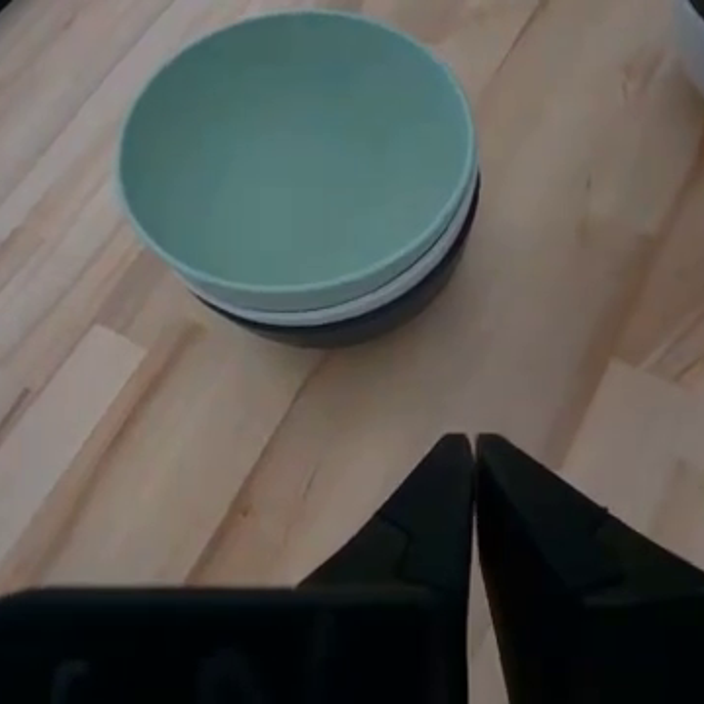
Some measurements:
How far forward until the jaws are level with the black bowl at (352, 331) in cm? about 17.0 centimeters
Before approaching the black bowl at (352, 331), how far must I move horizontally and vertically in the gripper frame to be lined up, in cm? 4.1 centimeters left, 2.9 centimeters down
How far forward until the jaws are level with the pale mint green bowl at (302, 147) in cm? about 23.7 centimeters
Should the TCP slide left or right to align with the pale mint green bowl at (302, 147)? left
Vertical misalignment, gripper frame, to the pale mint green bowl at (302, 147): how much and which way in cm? 4.6 centimeters up
